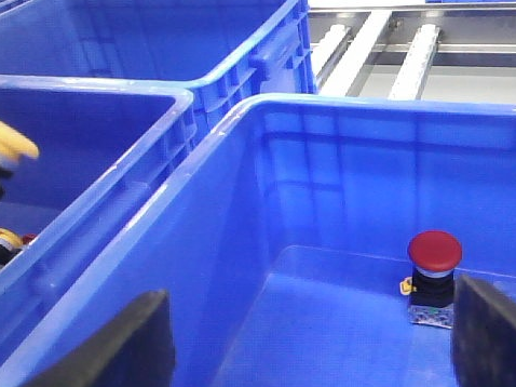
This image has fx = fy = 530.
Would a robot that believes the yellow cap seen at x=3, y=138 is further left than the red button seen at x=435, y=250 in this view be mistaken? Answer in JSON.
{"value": "no"}

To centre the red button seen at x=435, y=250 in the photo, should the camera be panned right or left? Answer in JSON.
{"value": "right"}

